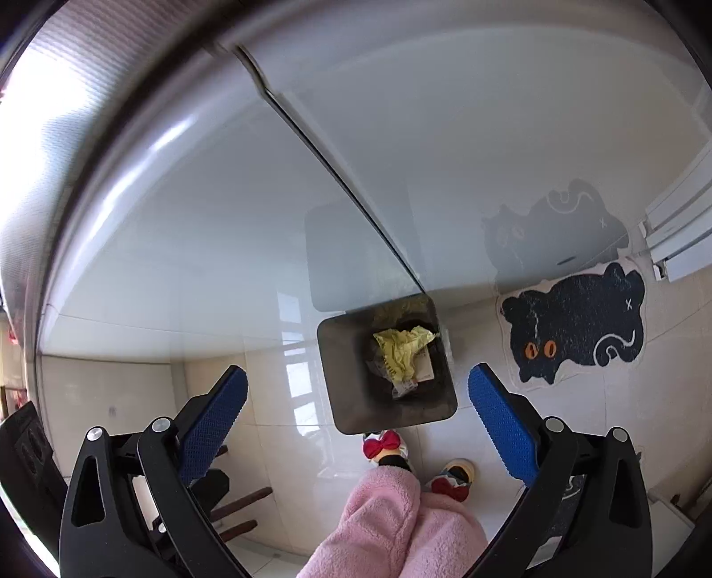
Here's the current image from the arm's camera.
Operator: Can you tell how far pixel (312, 164) is from the camera?
Robot: 11.1 centimeters.
Operator: How far does the camera sit from pixel (185, 363)?
Robot: 110.1 centimeters.
Operator: Let me know the depth of pixel (540, 365).
Robot: 60.9 centimeters.
Operator: For pixel (253, 271) and pixel (305, 501), which is farther from the camera?
Robot: Pixel (305, 501).
Operator: camera to pixel (307, 89) distance pls
Robot: 7.2 centimeters.
Operator: How far off is pixel (181, 136) from whoever took this picture?
Robot: 7.4 centimeters.
